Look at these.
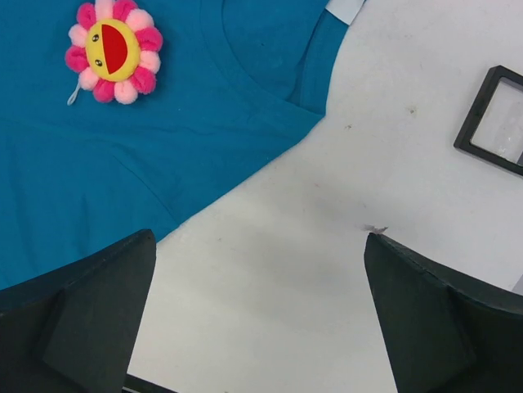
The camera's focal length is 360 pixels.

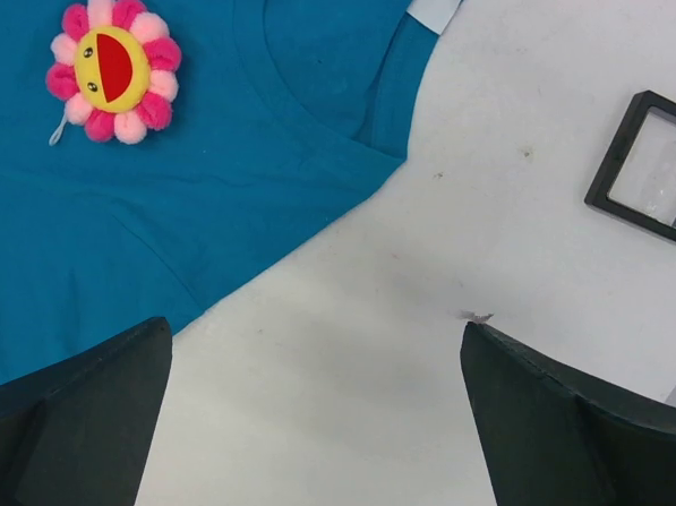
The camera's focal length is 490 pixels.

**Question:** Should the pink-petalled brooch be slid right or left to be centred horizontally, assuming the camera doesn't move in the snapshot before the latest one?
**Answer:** right

